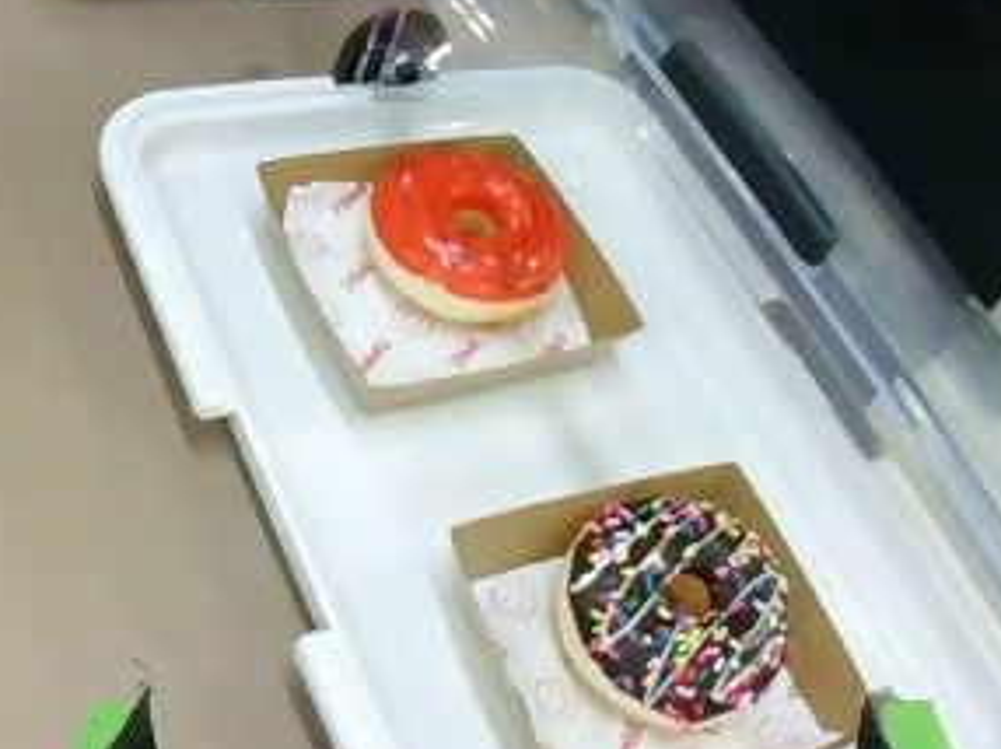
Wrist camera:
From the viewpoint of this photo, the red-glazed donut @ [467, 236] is 0.569m away.
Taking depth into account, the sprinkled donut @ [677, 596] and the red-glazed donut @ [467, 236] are 0.193m apart.
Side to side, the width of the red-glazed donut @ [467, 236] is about 0.089m.
